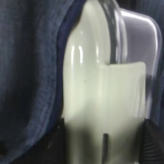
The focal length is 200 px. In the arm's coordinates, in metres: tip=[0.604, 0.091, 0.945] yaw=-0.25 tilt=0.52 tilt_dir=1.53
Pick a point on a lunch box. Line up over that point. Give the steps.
Lunch box: at (104, 107)
Going straight down, the gripper lands at: (102, 134)
Offset right in the image ≈ 0.003 m
Offset up in the image ≈ 0.016 m
Image right, in the arm's axes = (cos(yaw), sin(yaw)) = (cos(-0.25), sin(-0.25)) = (0.969, -0.247)
Image up, in the arm's axes = (-sin(yaw), cos(yaw)) = (0.247, 0.969)
Move = offset right × image right + offset up × image up = 0.003 × (0.969, -0.247) + 0.016 × (0.247, 0.969) = (0.007, 0.015) m
Goal = tip + move = (0.604, 0.091) + (0.007, 0.015) = (0.611, 0.106) m
Distance to move = √(0.007² + 0.015²) = 0.017 m
Lined up to begin with (within 0.02 m)? 0.017 < 0.02, so yes
